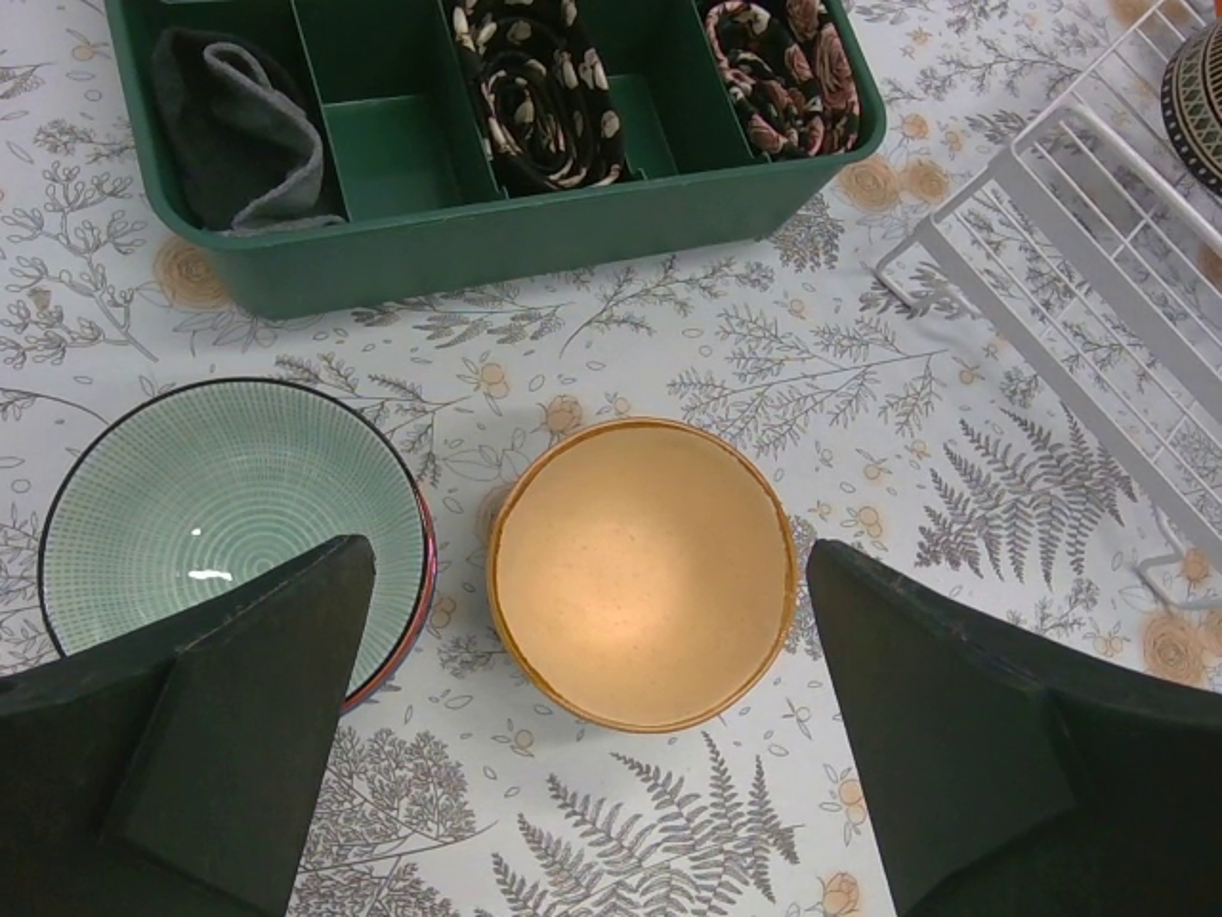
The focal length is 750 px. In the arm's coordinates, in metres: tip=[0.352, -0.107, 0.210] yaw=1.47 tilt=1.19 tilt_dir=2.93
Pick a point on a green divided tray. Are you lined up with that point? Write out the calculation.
Green divided tray: at (434, 228)
Where the gripper would land if lowered vertically: (506, 612)
Offset right in the image ≈ -0.034 m
Offset up in the image ≈ 0.140 m
Image right, in the arm's axes = (cos(yaw), sin(yaw)) = (cos(1.47), sin(1.47)) = (0.101, 0.995)
Image up, in the arm's axes = (-sin(yaw), cos(yaw)) = (-0.995, 0.101)
Move = offset right × image right + offset up × image up = -0.034 × (0.101, 0.995) + 0.140 × (-0.995, 0.101) = (-0.143, -0.020) m
Goal = tip + move = (0.352, -0.107) + (-0.143, -0.020) = (0.209, -0.127) m
Length of the move = √((-0.143)² + (-0.020)²) = 0.144 m
Lined up (within 0.02 m)? 0.144 ≥ 0.02, so no
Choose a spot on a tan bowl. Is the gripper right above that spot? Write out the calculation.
Tan bowl: at (642, 554)
Where the gripper would land if lowered vertically: (506, 612)
Offset right in the image ≈ 0.062 m
Offset up in the image ≈ 0.029 m
Image right, in the arm's axes = (cos(yaw), sin(yaw)) = (cos(1.47), sin(1.47)) = (0.101, 0.995)
Image up, in the arm's axes = (-sin(yaw), cos(yaw)) = (-0.995, 0.101)
Move = offset right × image right + offset up × image up = 0.062 × (0.101, 0.995) + 0.029 × (-0.995, 0.101) = (-0.023, 0.065) m
Goal = tip + move = (0.352, -0.107) + (-0.023, 0.065) = (0.329, -0.042) m
Length of the move = √((-0.023)² + 0.065²) = 0.069 m
Lined up (within 0.02 m)? 0.069 ≥ 0.02, so no
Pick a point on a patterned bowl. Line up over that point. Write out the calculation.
Patterned bowl: at (222, 478)
Where the gripper would land if lowered vertically: (506, 612)
Offset right in the image ≈ -0.100 m
Offset up in the image ≈ 0.044 m
Image right, in the arm's axes = (cos(yaw), sin(yaw)) = (cos(1.47), sin(1.47)) = (0.101, 0.995)
Image up, in the arm's axes = (-sin(yaw), cos(yaw)) = (-0.995, 0.101)
Move = offset right × image right + offset up × image up = -0.100 × (0.101, 0.995) + 0.044 × (-0.995, 0.101) = (-0.054, -0.095) m
Goal = tip + move = (0.352, -0.107) + (-0.054, -0.095) = (0.298, -0.202) m
Length of the move = √((-0.054)² + (-0.095)²) = 0.109 m
Already lined up (within 0.02 m)? 0.109 ≥ 0.02, so no
